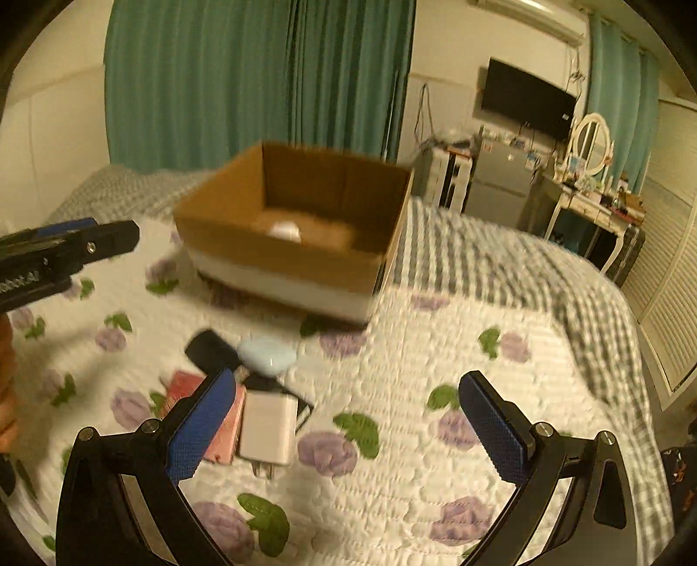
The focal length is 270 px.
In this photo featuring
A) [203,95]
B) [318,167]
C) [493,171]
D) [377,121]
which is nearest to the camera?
[318,167]

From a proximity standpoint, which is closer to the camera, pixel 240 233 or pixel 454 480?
pixel 454 480

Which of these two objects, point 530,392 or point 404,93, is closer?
point 530,392

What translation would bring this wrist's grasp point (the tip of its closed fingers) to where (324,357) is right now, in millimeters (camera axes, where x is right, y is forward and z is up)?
(-24, 124, -26)

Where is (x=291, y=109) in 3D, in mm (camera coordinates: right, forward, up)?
(-469, 1793, 1505)

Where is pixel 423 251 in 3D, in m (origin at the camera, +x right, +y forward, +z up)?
(0.105, 0.364, 0.057)

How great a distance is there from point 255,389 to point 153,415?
10.0 centimetres

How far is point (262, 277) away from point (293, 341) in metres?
0.072

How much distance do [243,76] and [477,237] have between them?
1.671 meters

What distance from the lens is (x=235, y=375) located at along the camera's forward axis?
0.219 metres

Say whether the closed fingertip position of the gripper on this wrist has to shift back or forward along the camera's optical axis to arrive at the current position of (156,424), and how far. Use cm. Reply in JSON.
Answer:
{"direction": "back", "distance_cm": 7.0}

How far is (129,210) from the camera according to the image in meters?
0.381

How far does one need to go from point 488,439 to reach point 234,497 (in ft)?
0.552

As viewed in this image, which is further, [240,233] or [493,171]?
[493,171]

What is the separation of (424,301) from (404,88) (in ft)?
6.516

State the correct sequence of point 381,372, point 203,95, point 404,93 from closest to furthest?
point 381,372 < point 203,95 < point 404,93

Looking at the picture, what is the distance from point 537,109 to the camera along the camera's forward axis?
120.7 cm

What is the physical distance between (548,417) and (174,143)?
1551 millimetres

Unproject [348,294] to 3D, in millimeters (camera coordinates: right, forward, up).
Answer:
(0, 229, -2)

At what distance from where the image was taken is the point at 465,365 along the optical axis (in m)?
0.245

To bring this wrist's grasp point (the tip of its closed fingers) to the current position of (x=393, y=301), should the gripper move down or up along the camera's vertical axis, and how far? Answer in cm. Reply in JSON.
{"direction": "up", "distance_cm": 2.7}

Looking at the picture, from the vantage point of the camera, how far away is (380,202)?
0.352 m

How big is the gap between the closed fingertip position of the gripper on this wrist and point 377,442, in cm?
10.2

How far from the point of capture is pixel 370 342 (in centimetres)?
26.7

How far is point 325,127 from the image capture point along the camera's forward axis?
1910 millimetres

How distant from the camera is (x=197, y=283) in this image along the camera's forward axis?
0.300m

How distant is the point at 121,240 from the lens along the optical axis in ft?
0.343
